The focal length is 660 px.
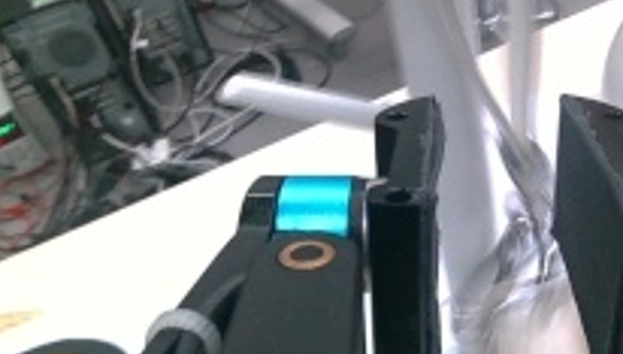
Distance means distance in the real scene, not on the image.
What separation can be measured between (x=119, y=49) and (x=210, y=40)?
350 millimetres

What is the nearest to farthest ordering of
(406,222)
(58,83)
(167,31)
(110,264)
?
(406,222) → (110,264) → (58,83) → (167,31)

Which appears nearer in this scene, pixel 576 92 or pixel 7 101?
pixel 576 92

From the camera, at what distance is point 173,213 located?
0.389 meters

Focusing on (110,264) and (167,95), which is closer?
(110,264)

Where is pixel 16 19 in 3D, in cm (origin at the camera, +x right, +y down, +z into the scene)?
(-52.7, -29.0, 131.1)

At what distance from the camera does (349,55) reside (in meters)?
1.582

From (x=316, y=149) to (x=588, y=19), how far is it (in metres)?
0.224

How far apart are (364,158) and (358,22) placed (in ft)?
4.460

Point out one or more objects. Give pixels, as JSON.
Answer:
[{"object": "post", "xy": [427, 13]}]

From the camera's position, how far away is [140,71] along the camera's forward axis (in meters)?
1.504

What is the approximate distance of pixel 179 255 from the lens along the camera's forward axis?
358 millimetres

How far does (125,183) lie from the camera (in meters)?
1.438

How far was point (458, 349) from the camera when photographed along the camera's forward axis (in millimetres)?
255

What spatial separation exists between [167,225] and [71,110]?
1110 millimetres

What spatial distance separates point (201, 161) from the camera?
143.0cm

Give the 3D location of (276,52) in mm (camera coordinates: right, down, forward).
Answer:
(-79, -305, 1648)

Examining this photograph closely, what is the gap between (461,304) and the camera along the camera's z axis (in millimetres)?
226
